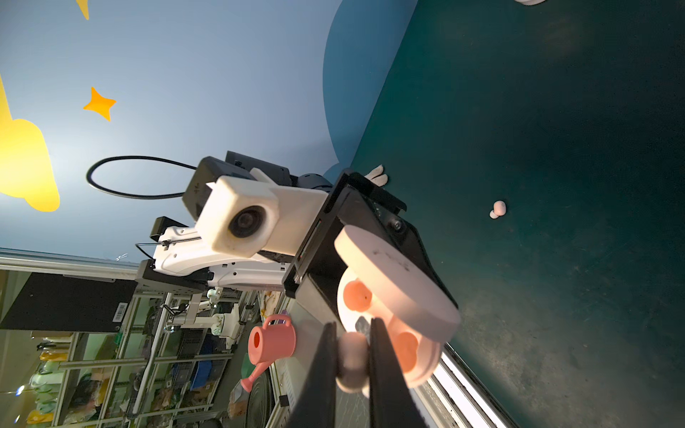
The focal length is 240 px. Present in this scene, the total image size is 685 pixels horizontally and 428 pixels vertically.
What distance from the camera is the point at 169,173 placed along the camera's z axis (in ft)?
2.073

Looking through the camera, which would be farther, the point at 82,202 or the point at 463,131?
the point at 82,202

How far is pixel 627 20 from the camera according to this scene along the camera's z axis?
30.6 cm

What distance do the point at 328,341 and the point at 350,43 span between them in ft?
2.585

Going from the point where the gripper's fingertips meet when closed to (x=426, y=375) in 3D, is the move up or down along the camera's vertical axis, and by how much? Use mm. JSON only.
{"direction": "down", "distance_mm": 17}

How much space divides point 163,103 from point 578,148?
80.5 cm

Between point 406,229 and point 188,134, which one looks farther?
point 188,134

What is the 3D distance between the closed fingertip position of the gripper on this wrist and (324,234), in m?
0.071

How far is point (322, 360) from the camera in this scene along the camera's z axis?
68mm

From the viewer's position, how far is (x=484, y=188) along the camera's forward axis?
405mm

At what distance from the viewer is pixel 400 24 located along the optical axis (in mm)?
748

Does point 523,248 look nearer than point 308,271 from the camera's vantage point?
No

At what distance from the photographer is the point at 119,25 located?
1.650 feet

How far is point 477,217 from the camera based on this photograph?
402 millimetres

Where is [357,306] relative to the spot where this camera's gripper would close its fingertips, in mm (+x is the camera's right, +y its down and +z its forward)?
(7, 3, 28)

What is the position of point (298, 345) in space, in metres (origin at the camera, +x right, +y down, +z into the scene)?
(-0.150, 0.448, 0.762)

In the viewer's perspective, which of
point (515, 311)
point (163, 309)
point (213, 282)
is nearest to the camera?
point (515, 311)

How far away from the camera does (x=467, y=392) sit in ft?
0.209

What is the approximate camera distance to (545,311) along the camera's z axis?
30.2 cm

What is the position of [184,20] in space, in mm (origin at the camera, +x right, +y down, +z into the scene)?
(-367, -372, 544)

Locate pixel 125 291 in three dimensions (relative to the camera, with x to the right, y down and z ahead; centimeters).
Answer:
(-65.1, 26.9, 70.7)

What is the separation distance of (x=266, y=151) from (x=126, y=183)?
13.71 inches

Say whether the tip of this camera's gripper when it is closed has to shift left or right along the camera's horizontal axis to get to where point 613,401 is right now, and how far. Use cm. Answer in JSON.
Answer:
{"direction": "right", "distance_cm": 27.1}

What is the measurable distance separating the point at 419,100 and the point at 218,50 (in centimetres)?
50.8

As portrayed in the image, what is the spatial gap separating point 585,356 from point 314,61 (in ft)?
2.515

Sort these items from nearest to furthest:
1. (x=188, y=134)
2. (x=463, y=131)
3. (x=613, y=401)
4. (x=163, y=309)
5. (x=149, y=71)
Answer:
(x=613, y=401) < (x=463, y=131) < (x=149, y=71) < (x=188, y=134) < (x=163, y=309)

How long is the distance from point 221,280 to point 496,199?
0.482 metres
